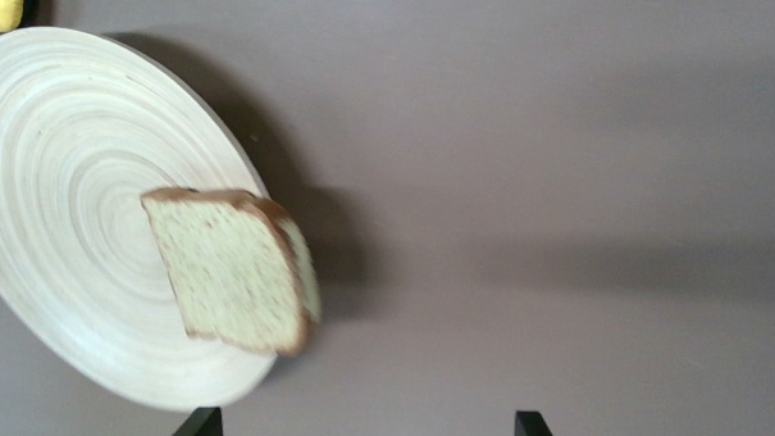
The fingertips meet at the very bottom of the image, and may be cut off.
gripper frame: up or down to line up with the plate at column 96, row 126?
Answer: Move the gripper up.
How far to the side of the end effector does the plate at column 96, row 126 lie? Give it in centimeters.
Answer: 21.0 centimeters left or so.
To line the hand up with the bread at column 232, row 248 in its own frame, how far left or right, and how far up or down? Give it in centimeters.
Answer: Go 9.7 centimeters left and 3.7 centimeters up.
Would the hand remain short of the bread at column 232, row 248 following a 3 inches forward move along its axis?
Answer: Yes.
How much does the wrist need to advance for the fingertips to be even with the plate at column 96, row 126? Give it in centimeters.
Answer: 20.8 centimeters more.
